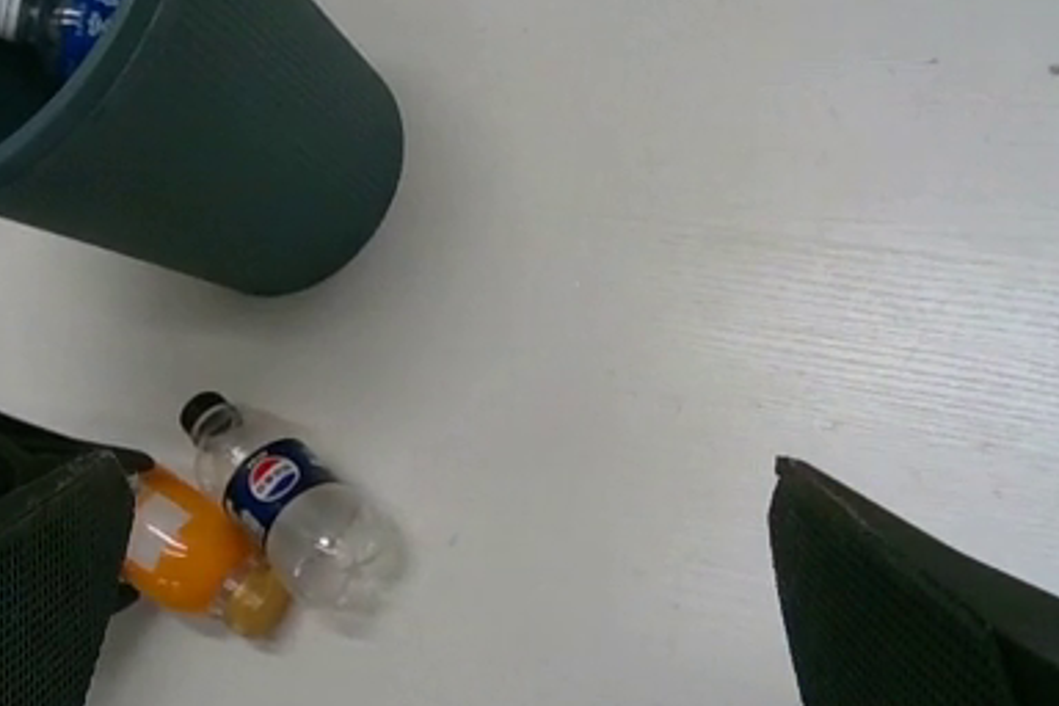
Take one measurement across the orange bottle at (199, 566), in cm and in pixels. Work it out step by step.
Physical size: about 5.6 cm
Edge pixels: (174, 607), (229, 519)
Apparent size = sqrt((229 - 174)^2 + (607 - 519)^2) = 104 px
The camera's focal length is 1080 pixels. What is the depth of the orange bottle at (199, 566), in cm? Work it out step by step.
Depth = focal length * physical size / apparent size = 1080 * 5.6 / 104 = 58.2 cm
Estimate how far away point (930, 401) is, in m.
0.488
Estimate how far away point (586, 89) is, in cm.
60.8
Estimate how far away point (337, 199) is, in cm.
60.4
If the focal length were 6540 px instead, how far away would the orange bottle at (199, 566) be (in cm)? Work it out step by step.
Depth = focal length * physical size / apparent size = 6540 * 5.6 / 104 = 352.2 cm
